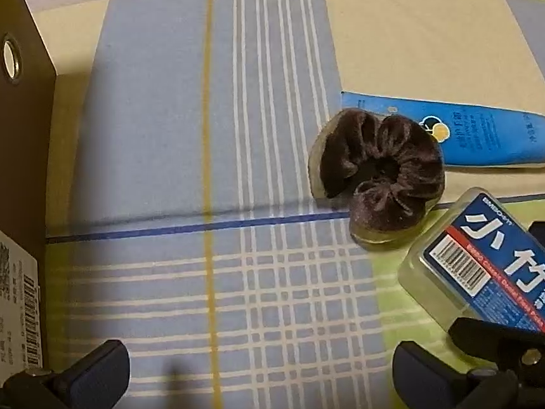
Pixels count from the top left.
1. Which direction, left or right as seen in the image, should the dark scrunchie @ [384, 160] be nudged to get it closer to the blue label @ [486, 257]?
Right.
2. Pulling the blue label @ [486, 257] toward the side edge of the photo it's closest to: left or right?
Right.
3. Measuring distance in pixels from the image's bottom edge, which of the dark scrunchie @ [384, 160] or the blue label @ [486, 257] is farther?
The dark scrunchie.
